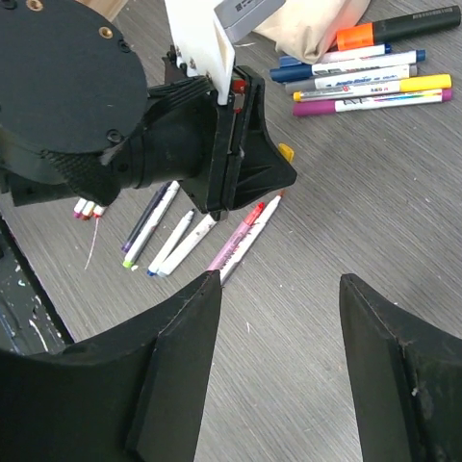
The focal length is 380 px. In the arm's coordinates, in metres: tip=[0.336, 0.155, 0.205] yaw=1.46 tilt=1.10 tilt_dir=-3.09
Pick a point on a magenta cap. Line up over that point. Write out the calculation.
Magenta cap: pixel (312, 108)
Going straight down, the gripper lands at: (351, 298)
Offset right in the picture: about -0.028 m
Offset up in the picture: about 0.176 m
Picture right, in the arm's axes = (cos(yaw), sin(yaw)) = (cos(1.46), sin(1.46)) = (0.111, 0.994)
Picture up, in the arm's axes = (-sin(yaw), cos(yaw)) = (-0.994, 0.111)
Move = offset right * picture right + offset up * picture up = -0.028 * (0.111, 0.994) + 0.176 * (-0.994, 0.111) = (-0.178, -0.008) m
Goal = tip + move = (0.336, 0.155) + (-0.178, -0.008) = (0.158, 0.147) m
Length of the move = sqrt((-0.178)^2 + (-0.008)^2) = 0.178 m
Lined up before the move (within 0.02 m)? 0.178 >= 0.02, so no
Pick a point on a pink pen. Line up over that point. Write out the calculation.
Pink pen: pixel (245, 225)
Going straight down, the gripper lands at: (351, 298)
Offset right in the picture: about -0.098 m
Offset up in the picture: about 0.070 m
Picture right, in the arm's axes = (cos(yaw), sin(yaw)) = (cos(1.46), sin(1.46)) = (0.111, 0.994)
Picture up, in the arm's axes = (-sin(yaw), cos(yaw)) = (-0.994, 0.111)
Move = offset right * picture right + offset up * picture up = -0.098 * (0.111, 0.994) + 0.070 * (-0.994, 0.111) = (-0.080, -0.090) m
Goal = tip + move = (0.336, 0.155) + (-0.080, -0.090) = (0.256, 0.065) m
Length of the move = sqrt((-0.080)^2 + (-0.090)^2) = 0.120 m
Lined up before the move (within 0.02 m)? 0.120 >= 0.02, so no
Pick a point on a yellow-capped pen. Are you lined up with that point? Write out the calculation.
Yellow-capped pen: pixel (440, 81)
Going straight down, the gripper lands at: (351, 298)
Offset right in the picture: about 0.085 m
Offset up in the picture: about 0.178 m
Picture right, in the arm's axes = (cos(yaw), sin(yaw)) = (cos(1.46), sin(1.46)) = (0.111, 0.994)
Picture up, in the arm's axes = (-sin(yaw), cos(yaw)) = (-0.994, 0.111)
Move = offset right * picture right + offset up * picture up = 0.085 * (0.111, 0.994) + 0.178 * (-0.994, 0.111) = (-0.167, 0.104) m
Goal = tip + move = (0.336, 0.155) + (-0.167, 0.104) = (0.169, 0.259) m
Length of the move = sqrt((-0.167)^2 + 0.104^2) = 0.197 m
Lined up (within 0.02 m)? 0.197 >= 0.02, so no
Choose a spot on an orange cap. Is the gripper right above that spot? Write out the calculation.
Orange cap: pixel (354, 38)
Going straight down, the gripper lands at: (351, 298)
Offset right in the picture: about 0.017 m
Offset up in the picture: about 0.231 m
Picture right, in the arm's axes = (cos(yaw), sin(yaw)) = (cos(1.46), sin(1.46)) = (0.111, 0.994)
Picture up, in the arm's axes = (-sin(yaw), cos(yaw)) = (-0.994, 0.111)
Move = offset right * picture right + offset up * picture up = 0.017 * (0.111, 0.994) + 0.231 * (-0.994, 0.111) = (-0.228, 0.043) m
Goal = tip + move = (0.336, 0.155) + (-0.228, 0.043) = (0.108, 0.198) m
Length of the move = sqrt((-0.228)^2 + 0.043^2) = 0.232 m
Lined up (within 0.02 m)? 0.232 >= 0.02, so no
